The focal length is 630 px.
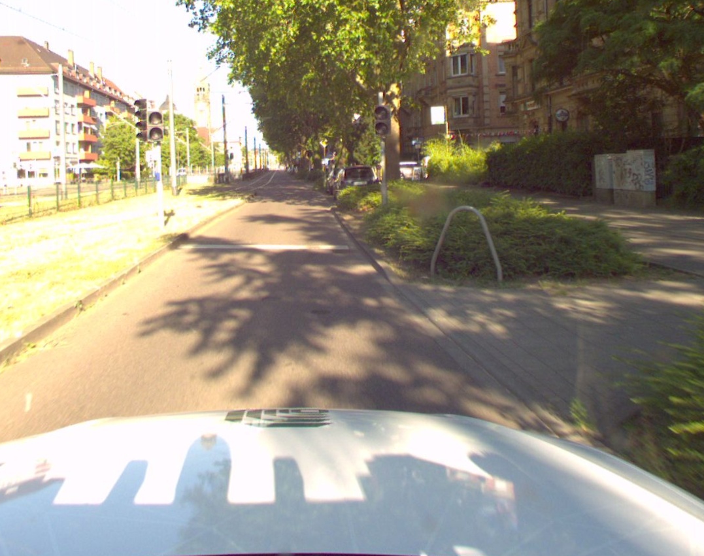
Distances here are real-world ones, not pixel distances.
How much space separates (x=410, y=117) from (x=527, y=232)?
67734mm

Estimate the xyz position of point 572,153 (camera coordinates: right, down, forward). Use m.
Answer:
(6.78, -3.94, 20.66)

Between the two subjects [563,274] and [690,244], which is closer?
[563,274]

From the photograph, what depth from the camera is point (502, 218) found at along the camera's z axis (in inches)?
396

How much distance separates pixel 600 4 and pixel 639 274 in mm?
9083

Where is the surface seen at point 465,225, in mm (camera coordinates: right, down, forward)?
(1635, -814, 9815)

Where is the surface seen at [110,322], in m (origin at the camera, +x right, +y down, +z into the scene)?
(-2.42, 0.43, 6.16)

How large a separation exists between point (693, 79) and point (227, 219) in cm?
1194

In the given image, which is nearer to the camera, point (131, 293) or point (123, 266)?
point (131, 293)

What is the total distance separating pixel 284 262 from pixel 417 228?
2140 millimetres

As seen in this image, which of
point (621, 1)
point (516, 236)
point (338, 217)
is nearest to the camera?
point (516, 236)

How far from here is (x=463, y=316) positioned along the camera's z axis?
6.55 meters

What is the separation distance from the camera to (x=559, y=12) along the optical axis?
17355 mm

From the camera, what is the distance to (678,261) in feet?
31.0

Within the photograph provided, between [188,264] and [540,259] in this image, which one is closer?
[540,259]

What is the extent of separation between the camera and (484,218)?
9880 millimetres

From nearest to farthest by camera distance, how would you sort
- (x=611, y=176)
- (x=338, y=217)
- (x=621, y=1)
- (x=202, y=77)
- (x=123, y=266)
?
1. (x=123, y=266)
2. (x=621, y=1)
3. (x=338, y=217)
4. (x=611, y=176)
5. (x=202, y=77)

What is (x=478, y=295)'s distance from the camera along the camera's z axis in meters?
7.52

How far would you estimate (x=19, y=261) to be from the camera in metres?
9.84

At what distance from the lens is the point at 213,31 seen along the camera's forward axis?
1850 cm

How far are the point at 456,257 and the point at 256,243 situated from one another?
15.1 ft

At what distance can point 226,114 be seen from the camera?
52550 mm

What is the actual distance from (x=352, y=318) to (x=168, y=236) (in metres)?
7.00
